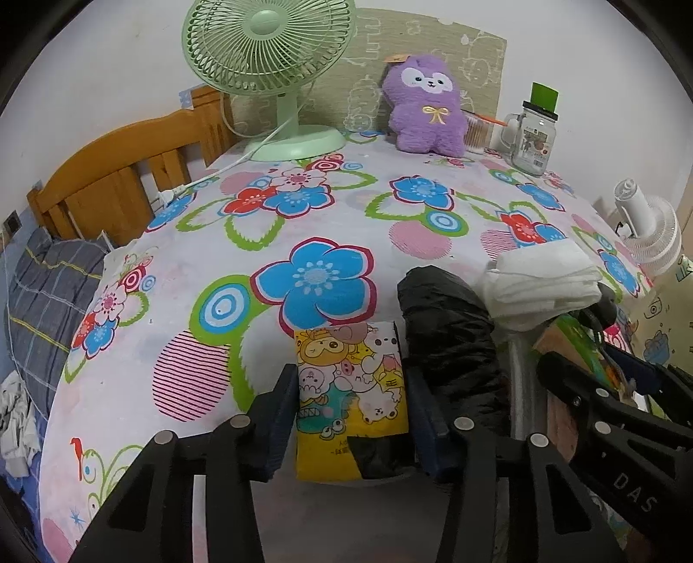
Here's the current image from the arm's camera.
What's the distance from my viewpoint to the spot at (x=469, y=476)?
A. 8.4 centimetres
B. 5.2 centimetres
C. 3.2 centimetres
B
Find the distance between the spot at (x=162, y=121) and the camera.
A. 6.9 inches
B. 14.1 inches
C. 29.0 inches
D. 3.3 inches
B
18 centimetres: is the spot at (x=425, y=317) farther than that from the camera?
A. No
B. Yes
A
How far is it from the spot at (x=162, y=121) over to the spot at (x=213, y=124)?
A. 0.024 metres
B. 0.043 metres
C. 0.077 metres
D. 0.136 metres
D
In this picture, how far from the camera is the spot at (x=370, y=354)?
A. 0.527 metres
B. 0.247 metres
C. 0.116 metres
C
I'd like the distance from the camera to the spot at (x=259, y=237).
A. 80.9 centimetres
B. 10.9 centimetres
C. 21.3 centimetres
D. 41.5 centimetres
C
